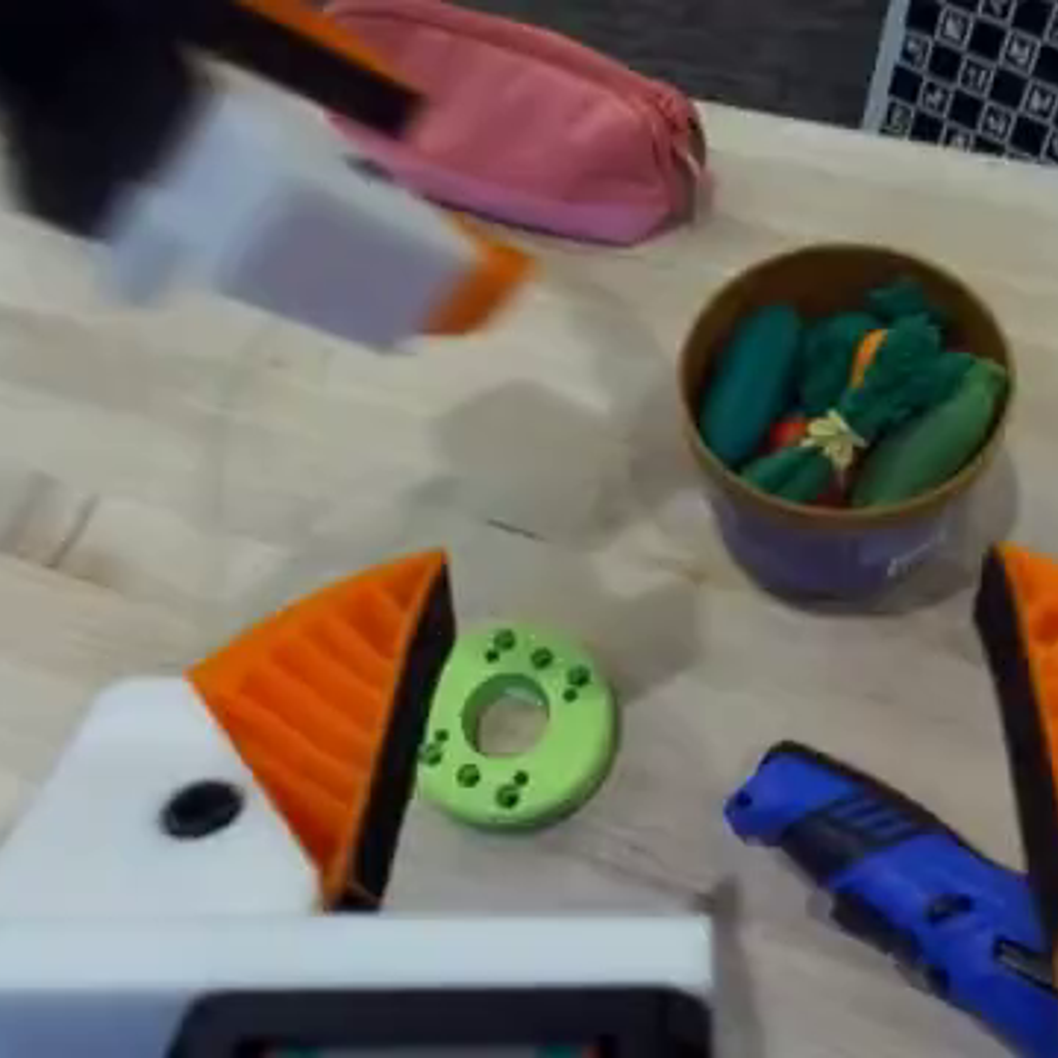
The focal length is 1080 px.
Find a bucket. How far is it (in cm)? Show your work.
Pixel: (824, 553)
Opposite edges: (796, 250), (910, 568)
Apparent size = √((910 - 796)² + (568 - 250)²) = 338 px
True size ≈ 14.9 cm
Depth = focal length · true size / apparent size = 1080 · 14.9 / 338 = 47.6 cm
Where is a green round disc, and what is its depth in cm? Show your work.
Pixel: (504, 792)
Opposite edges: (495, 828), (548, 632)
Apparent size = √((548 - 495)² + (828 - 632)²) = 203 px
True size ≈ 8.6 cm
Depth = focal length · true size / apparent size = 1080 · 8.6 / 203 = 45.8 cm
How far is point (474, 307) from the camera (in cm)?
28.4
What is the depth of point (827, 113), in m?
2.149
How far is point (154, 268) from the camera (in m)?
0.252
